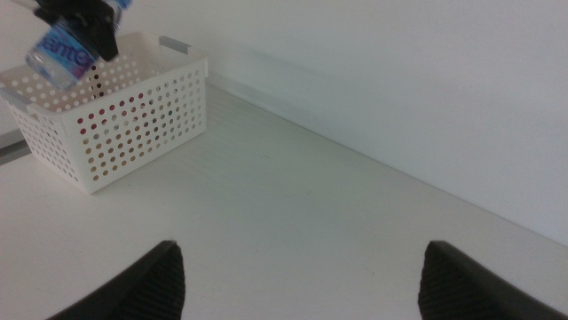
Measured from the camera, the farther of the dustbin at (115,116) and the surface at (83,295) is the dustbin at (115,116).
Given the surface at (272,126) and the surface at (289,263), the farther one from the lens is the surface at (272,126).
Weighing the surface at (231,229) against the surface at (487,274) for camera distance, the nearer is the surface at (487,274).
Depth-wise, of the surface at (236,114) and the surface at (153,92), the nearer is the surface at (153,92).
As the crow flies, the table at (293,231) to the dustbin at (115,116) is 29.3 centimetres.
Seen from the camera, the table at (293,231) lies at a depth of 54.7 centimetres.
